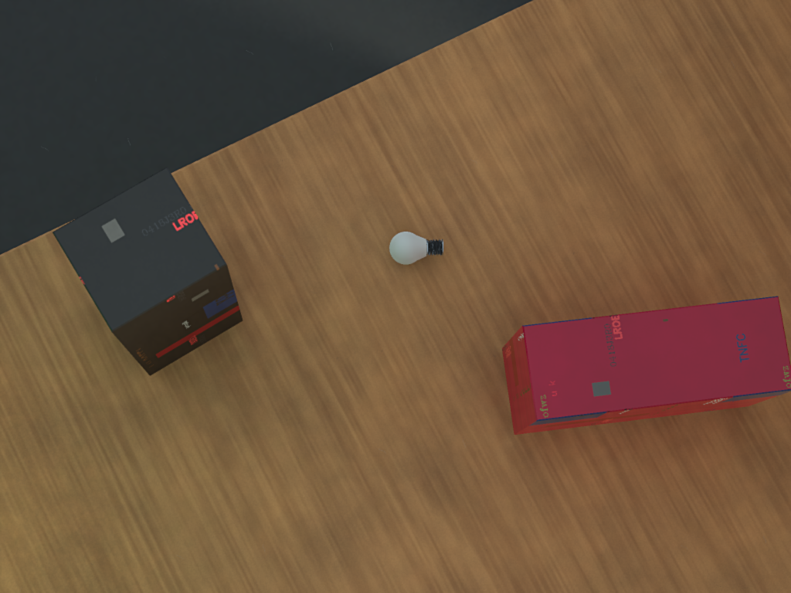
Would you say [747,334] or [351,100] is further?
[351,100]

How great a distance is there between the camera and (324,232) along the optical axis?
0.973 meters

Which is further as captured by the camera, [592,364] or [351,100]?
[351,100]

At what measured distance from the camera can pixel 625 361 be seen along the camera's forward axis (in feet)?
2.853

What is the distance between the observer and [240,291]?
961 mm

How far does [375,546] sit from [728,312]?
0.916 ft

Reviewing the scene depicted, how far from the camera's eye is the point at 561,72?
1.005m

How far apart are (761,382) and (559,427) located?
5.50 inches

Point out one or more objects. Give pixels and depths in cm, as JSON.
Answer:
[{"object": "bulb", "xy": [413, 248], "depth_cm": 95.2}]

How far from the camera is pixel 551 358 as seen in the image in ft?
2.845

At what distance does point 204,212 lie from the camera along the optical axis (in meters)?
0.970

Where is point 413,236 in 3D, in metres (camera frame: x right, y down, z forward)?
(0.012, -0.041, 0.956)

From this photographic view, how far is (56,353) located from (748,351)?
0.458 meters

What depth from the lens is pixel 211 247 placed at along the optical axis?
77.6 centimetres

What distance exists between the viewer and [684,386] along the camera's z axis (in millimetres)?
869

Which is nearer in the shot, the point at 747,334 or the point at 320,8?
the point at 747,334

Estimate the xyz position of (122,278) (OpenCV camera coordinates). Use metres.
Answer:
(-0.151, -0.010, 0.770)

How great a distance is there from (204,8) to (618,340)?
109.7 centimetres
